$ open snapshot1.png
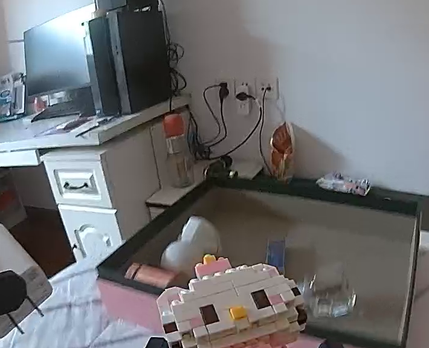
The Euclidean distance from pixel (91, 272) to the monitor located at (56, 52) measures 1418 mm.
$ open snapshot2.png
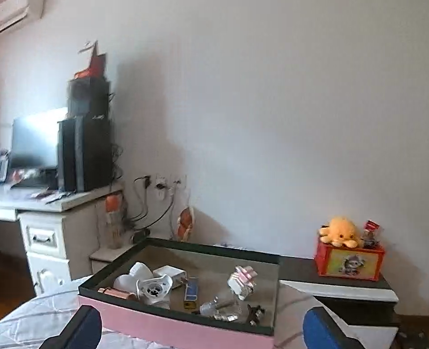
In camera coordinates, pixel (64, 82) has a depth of 1558 mm.
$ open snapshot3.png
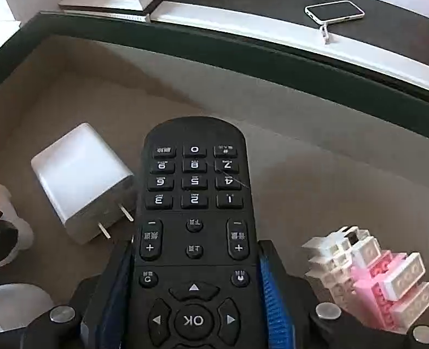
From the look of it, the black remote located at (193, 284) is 98 mm from the camera.
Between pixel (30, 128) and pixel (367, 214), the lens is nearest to pixel (367, 214).
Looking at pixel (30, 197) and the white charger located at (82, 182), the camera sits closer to the white charger located at (82, 182).
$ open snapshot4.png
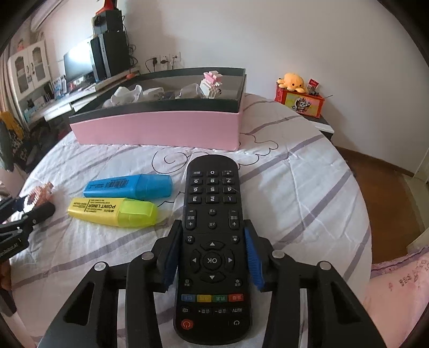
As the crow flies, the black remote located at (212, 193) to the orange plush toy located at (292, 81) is 1072 mm.
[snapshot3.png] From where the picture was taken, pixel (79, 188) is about 140 mm away.
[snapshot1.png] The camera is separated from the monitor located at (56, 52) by 1521 mm.
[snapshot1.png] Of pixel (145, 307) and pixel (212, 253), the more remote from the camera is pixel (212, 253).
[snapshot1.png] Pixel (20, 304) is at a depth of 138 mm.
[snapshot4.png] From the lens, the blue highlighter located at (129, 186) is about 132 mm away.
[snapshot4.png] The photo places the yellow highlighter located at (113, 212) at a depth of 117 mm.
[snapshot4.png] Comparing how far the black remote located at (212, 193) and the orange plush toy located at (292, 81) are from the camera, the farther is the orange plush toy.
